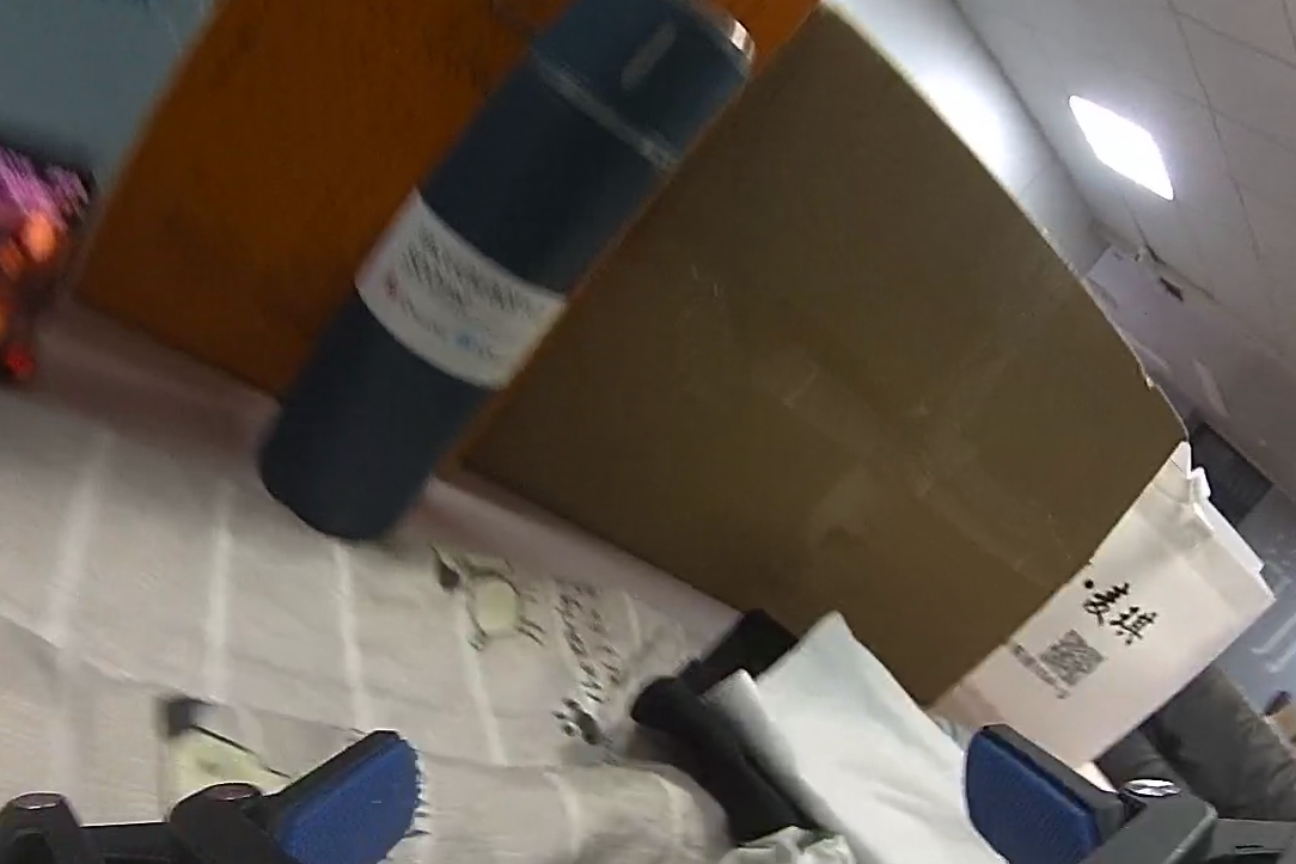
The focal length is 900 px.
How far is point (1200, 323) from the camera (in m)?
5.102
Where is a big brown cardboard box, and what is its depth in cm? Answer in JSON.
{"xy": [835, 381], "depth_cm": 44.5}
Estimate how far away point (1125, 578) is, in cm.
66.7
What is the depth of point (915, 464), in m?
0.491
